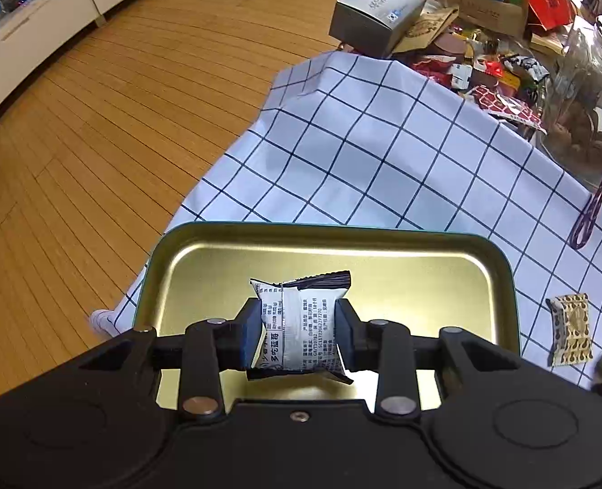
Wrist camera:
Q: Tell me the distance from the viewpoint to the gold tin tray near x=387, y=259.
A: Around 287 mm
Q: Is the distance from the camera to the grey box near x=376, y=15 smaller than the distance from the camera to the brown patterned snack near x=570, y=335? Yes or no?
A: No
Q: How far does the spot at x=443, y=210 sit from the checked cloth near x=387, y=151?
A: Around 74 mm
